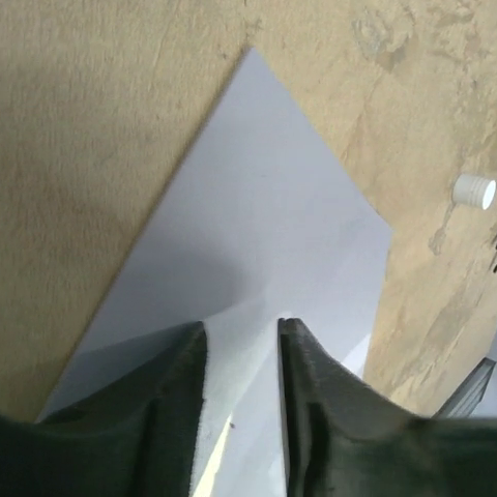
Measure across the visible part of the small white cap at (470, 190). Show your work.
Actual span ≈ 2.6 cm
Endpoints: (453, 186), (494, 196)
Apparent span = √((494 - 453)² + (196 - 186)²) = 42 px
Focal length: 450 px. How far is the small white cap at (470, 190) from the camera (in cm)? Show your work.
Distance from the camera = focal length · actual span / apparent span = 450 · 2.6 / 42 = 27.9 cm
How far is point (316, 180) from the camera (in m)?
0.172
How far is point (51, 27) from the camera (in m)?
0.087
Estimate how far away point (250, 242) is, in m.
0.154
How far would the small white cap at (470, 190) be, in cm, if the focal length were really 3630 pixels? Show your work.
Distance from the camera = focal length · actual span / apparent span = 3630 · 2.6 / 42 = 224.7 cm
